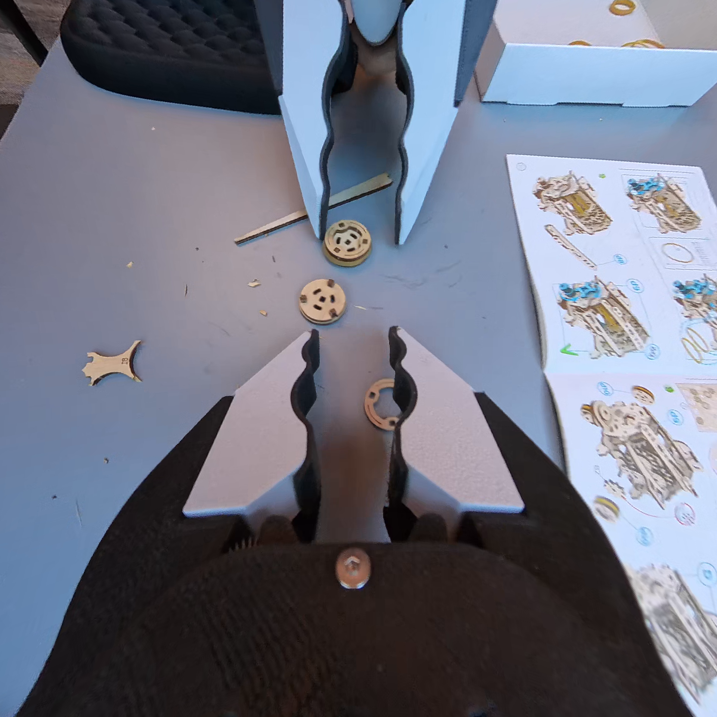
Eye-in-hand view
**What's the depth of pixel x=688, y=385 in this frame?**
I'd say 16.3 cm.

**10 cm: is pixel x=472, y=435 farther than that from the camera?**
Nope.

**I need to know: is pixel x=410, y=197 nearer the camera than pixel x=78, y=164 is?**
Yep.

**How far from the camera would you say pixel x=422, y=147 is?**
Approximately 14.4 cm.

